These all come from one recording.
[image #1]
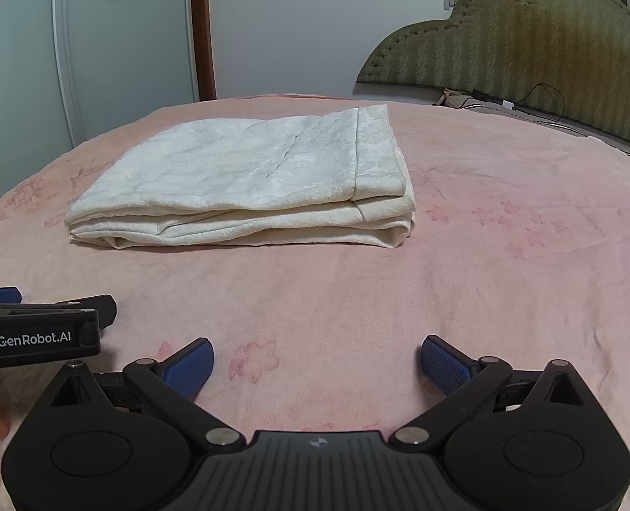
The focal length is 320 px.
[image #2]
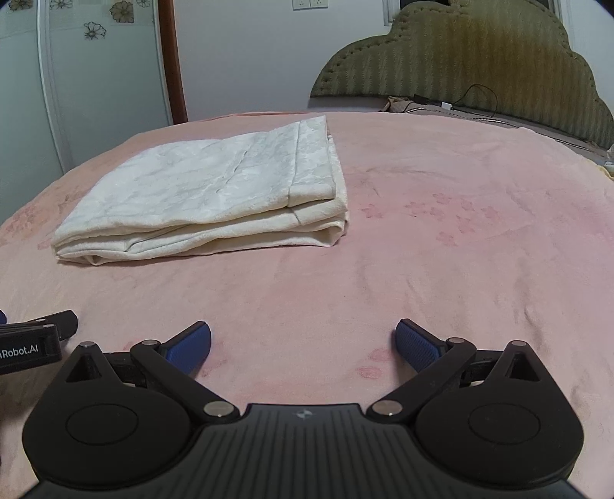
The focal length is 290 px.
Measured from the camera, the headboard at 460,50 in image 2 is 94.9 centimetres away.
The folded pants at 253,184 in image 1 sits 23.1 centimetres from the camera.
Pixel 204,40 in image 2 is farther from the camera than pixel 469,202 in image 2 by 86.4 centimetres.
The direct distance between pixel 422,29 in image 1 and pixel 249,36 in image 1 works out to 77.8 centimetres.
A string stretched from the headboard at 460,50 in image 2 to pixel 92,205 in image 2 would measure 151.8 centimetres.
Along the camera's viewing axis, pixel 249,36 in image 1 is 126.0 centimetres out.
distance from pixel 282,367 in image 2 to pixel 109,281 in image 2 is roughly 17.0 centimetres
